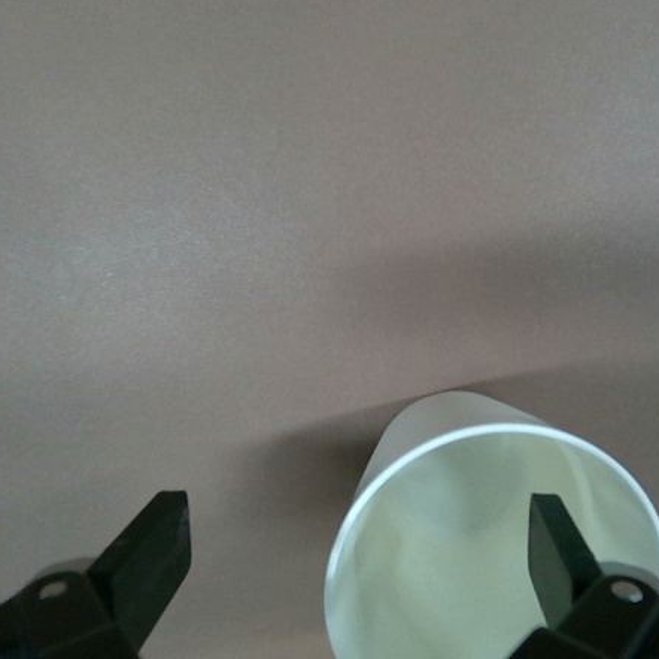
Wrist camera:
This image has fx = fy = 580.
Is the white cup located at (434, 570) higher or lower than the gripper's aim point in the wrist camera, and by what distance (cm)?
Down 2.6 cm
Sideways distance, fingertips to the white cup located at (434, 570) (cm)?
Right 2.3 cm
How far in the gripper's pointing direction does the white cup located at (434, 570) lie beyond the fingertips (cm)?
Approx. 2.3 cm
